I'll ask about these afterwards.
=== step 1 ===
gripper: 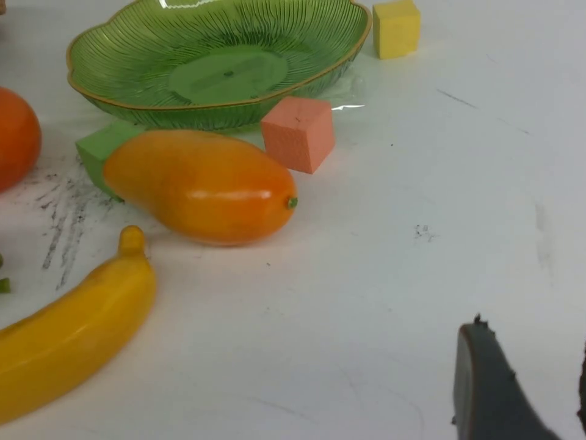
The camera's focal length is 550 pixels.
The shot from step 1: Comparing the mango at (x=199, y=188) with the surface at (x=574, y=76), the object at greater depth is the surface at (x=574, y=76).
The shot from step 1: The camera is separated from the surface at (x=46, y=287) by 12.7 in.
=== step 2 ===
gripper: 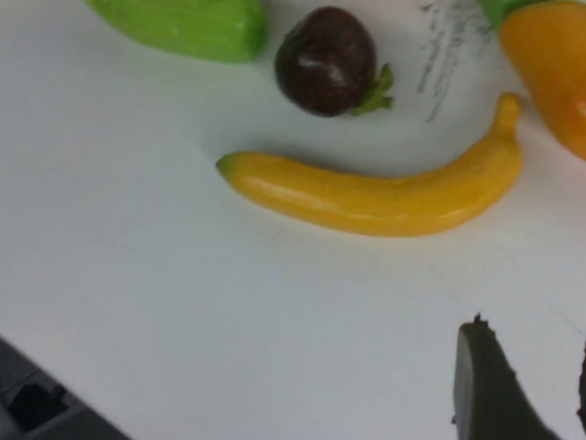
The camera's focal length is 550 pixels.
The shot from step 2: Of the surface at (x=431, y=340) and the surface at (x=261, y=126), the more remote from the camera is the surface at (x=261, y=126).
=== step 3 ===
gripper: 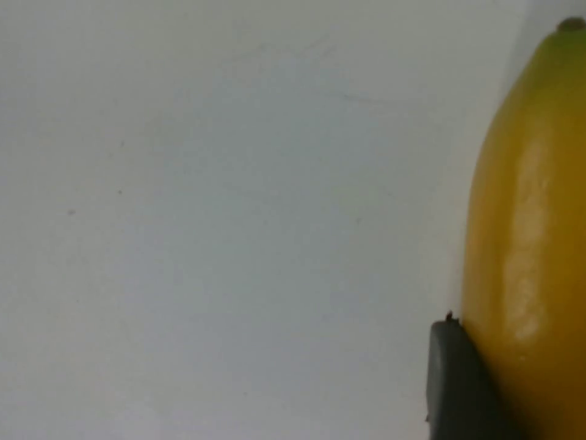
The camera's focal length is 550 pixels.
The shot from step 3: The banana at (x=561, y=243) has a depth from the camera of 3.7 in.
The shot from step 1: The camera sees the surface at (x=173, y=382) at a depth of 10.4 in.
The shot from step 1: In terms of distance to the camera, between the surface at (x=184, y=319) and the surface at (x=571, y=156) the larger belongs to the surface at (x=571, y=156).
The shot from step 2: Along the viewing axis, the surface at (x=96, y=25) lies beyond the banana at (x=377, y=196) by 4.7 in.
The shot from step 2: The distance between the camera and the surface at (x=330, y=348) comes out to 12.7 in.
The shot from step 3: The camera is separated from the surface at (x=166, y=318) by 5.6 in.
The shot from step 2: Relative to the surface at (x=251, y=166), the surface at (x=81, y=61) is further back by 3.5 in.
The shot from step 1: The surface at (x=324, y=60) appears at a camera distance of 18.9 in.
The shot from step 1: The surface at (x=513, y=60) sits 17.8 in from the camera.
